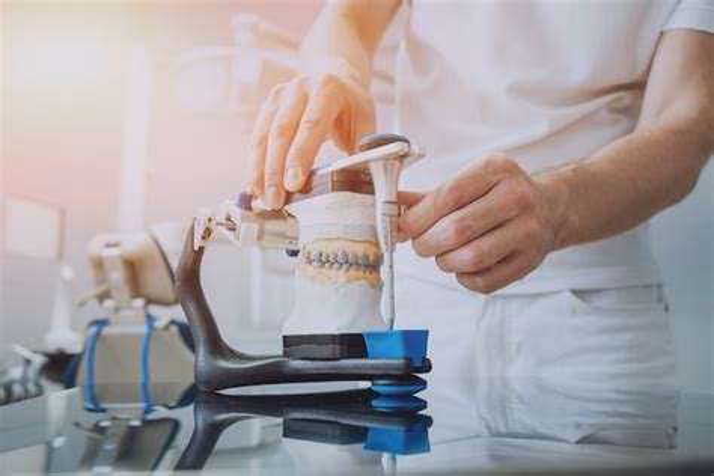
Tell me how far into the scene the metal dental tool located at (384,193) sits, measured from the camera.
66.6 cm.
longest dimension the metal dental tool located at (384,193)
12.0 cm.
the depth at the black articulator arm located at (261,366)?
69.5 cm.
